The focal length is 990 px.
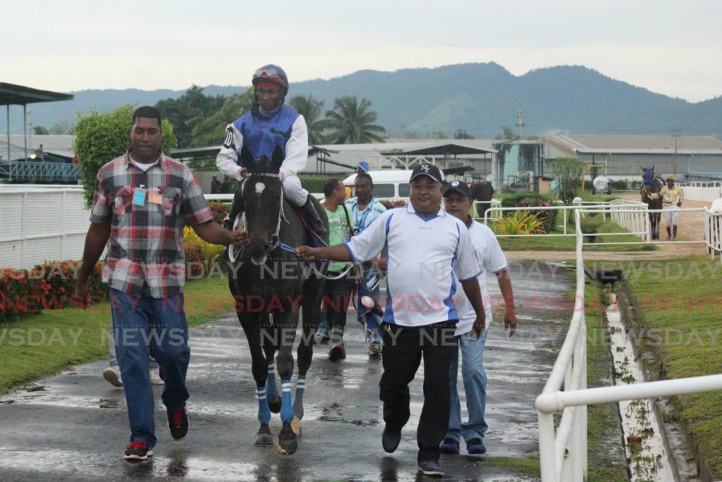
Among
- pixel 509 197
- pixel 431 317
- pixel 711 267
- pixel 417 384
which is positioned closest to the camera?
pixel 431 317

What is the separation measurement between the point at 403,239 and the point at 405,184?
22638mm

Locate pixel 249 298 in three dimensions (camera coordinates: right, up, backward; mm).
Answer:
(-833, -434, -7395)

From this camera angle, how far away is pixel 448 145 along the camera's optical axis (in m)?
41.6

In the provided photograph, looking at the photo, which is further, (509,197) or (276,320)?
(509,197)

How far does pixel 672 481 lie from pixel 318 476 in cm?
272

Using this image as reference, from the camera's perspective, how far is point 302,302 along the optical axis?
27.1ft

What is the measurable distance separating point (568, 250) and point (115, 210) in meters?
20.7

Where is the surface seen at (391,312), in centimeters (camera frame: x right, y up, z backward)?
(20, -46, -641)

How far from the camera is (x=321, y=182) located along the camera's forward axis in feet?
166

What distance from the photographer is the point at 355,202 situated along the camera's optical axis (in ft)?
38.6

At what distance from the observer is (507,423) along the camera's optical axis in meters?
8.12

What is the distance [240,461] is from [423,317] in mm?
1606

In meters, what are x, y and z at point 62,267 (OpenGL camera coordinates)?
(-4.10, -0.36, -13.54)

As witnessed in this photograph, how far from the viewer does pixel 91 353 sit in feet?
36.1

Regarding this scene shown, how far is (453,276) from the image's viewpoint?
21.1ft

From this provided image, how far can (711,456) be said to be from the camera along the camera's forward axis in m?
6.59

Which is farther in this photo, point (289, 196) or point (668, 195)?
point (668, 195)

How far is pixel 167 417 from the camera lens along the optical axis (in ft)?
24.6

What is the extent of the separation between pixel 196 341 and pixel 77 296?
5.92 m

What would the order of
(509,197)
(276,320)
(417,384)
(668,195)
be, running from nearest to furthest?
1. (276,320)
2. (417,384)
3. (668,195)
4. (509,197)

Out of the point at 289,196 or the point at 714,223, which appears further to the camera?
the point at 714,223

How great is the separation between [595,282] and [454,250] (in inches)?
568
